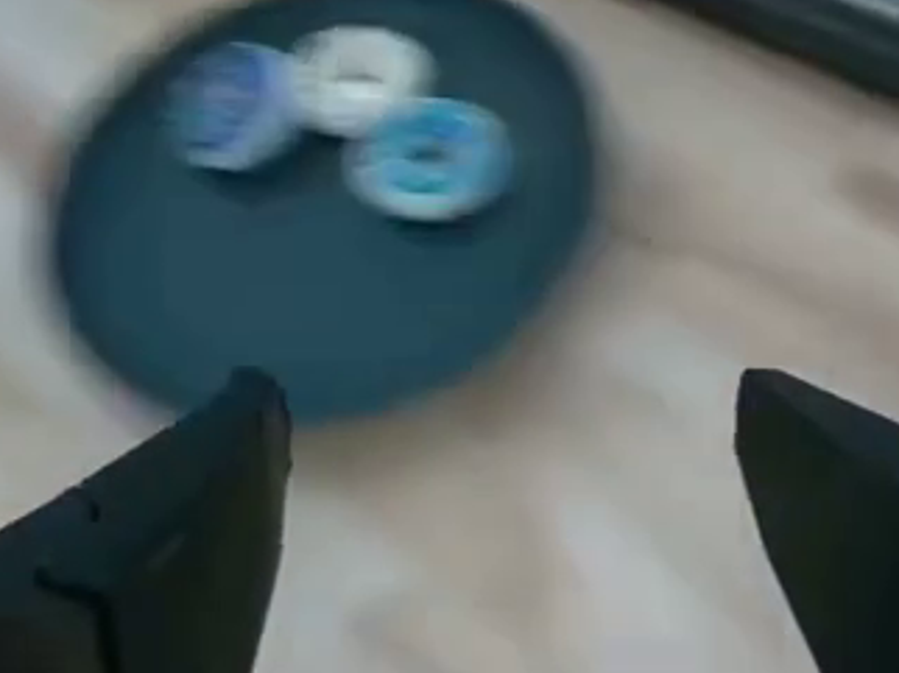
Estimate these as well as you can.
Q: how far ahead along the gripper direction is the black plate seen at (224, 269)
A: 19.5 centimeters
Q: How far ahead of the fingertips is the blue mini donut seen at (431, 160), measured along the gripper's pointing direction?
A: 19.9 centimeters
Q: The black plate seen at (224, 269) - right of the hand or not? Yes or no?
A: no
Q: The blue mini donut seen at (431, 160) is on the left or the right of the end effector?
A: left
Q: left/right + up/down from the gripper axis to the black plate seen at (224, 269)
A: left by 8.2 centimeters, down by 6.1 centimeters
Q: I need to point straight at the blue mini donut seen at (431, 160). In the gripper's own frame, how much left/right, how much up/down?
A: left by 1.1 centimeters, down by 2.3 centimeters
